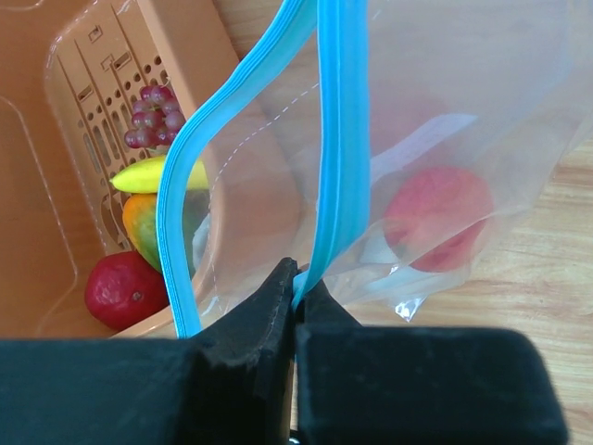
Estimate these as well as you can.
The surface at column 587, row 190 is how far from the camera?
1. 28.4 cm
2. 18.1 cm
1
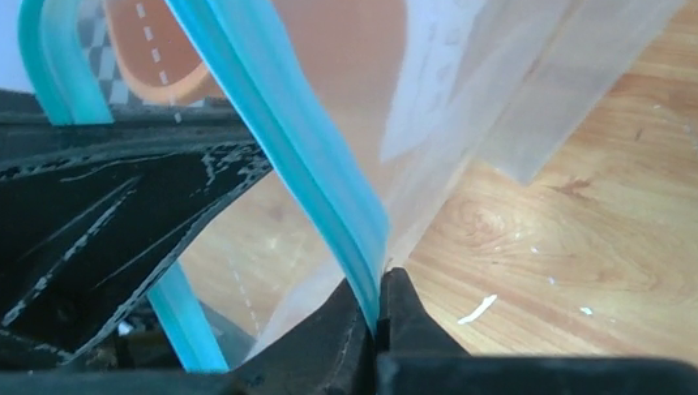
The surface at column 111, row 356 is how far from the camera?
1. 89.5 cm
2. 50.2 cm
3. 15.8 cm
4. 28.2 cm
2
